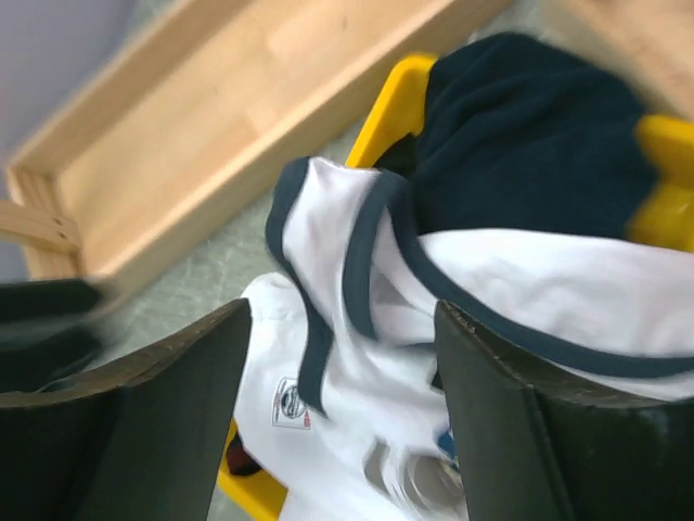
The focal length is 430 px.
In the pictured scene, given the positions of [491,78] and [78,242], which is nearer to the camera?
[491,78]

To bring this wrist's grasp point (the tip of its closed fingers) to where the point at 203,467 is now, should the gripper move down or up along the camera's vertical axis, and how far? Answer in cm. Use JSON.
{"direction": "down", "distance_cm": 3.4}

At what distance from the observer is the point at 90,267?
19.78 inches

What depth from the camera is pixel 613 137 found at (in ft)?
0.725

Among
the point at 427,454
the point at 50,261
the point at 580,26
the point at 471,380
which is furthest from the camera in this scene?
the point at 50,261

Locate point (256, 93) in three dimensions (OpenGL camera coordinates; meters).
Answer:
(-0.108, 0.178, -0.460)

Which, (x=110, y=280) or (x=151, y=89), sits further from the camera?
(x=151, y=89)

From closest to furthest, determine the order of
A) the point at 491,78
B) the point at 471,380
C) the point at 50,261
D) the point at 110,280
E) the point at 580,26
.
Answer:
the point at 471,380, the point at 491,78, the point at 580,26, the point at 110,280, the point at 50,261

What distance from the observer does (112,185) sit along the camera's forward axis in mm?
515

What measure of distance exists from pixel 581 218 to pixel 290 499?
25.1 cm

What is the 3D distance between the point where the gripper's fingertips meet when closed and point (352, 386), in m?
0.094

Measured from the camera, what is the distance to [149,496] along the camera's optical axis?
3.17 inches

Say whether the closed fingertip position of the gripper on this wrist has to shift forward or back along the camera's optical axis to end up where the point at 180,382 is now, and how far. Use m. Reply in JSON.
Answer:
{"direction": "back", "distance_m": 0.057}

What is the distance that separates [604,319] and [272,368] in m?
0.220

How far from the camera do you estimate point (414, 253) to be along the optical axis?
24.3 centimetres

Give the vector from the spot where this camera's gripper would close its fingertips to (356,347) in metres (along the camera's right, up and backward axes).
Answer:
(0.006, -0.030, -0.083)

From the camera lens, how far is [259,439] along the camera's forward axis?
11.68 inches

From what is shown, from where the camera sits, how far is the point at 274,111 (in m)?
0.447

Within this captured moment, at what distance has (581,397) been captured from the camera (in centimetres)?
6.7

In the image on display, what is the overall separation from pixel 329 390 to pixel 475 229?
124 millimetres

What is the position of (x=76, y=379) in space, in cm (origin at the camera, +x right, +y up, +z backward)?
(-5.3, -2.3, -8.0)

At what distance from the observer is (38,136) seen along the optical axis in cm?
51.1

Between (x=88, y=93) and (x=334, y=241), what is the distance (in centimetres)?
44.4

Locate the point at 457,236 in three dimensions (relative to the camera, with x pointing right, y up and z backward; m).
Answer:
(0.061, 0.013, -0.255)

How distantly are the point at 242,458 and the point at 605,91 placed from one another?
1.161 ft

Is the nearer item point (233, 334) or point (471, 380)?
point (471, 380)

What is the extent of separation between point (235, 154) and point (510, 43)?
288 millimetres
